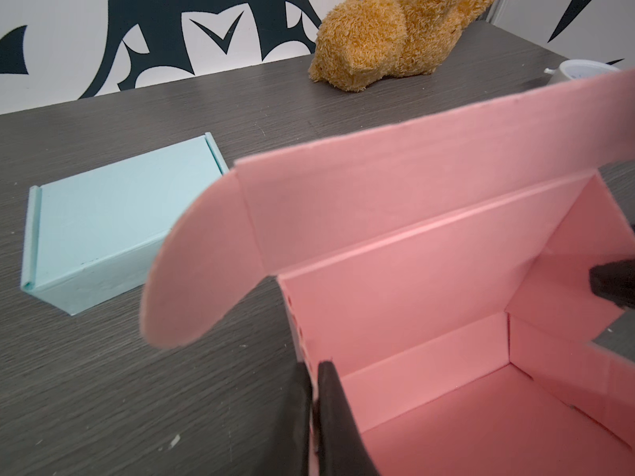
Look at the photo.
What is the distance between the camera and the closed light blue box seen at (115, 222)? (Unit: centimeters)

20.4 cm.

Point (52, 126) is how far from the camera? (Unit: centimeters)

It's about 34.2 cm away.

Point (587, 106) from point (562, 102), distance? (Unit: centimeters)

1.4 cm or so.

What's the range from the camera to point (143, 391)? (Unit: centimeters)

About 18.0 cm.

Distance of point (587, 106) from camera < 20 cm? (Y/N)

Y.

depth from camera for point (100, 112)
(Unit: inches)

The camera is 14.3 in from point (100, 112).

